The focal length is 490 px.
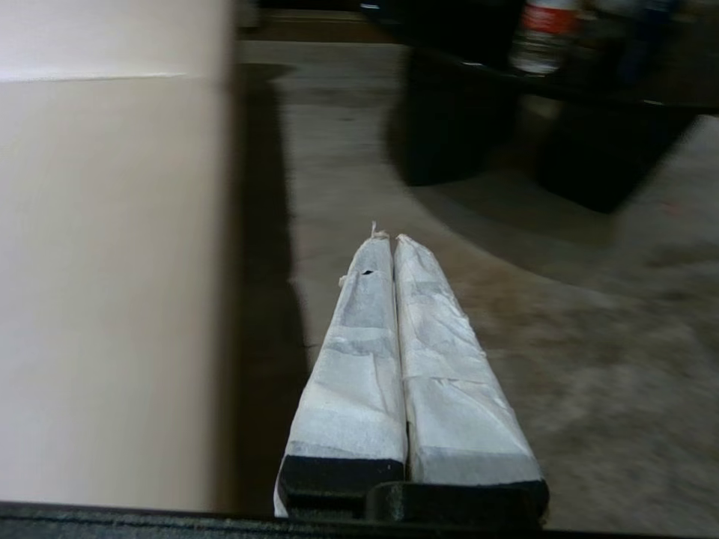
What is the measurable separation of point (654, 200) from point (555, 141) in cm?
35.4

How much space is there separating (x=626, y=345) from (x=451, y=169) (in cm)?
58.0

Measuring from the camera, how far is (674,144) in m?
1.074

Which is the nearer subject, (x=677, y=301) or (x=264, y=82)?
(x=677, y=301)

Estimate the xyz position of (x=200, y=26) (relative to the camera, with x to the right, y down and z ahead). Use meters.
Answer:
(-0.268, -0.406, 0.806)

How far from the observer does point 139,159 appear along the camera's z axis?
518 mm

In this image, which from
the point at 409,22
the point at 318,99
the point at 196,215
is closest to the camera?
the point at 196,215

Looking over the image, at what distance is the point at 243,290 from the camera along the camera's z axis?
3.192ft

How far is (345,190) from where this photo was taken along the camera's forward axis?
4.043 ft

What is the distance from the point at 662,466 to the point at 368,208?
0.778m

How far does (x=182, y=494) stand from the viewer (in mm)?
284

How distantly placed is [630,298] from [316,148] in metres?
0.865

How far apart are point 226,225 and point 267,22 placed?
1782 mm

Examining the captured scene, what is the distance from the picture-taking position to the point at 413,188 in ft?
4.161

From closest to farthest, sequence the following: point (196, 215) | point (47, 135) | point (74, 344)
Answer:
1. point (74, 344)
2. point (196, 215)
3. point (47, 135)

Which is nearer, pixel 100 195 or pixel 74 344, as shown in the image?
pixel 74 344

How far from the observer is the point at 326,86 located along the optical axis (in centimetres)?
161.9

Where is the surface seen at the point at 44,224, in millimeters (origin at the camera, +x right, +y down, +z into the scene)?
(-286, -40, 429)

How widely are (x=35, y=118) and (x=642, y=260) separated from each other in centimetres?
121.5

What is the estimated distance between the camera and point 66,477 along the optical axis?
0.914ft

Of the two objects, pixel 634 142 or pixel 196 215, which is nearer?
pixel 196 215

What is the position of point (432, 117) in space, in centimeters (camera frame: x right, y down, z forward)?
(16.3, -34.6, 111.2)

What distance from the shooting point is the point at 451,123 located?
1.133 metres
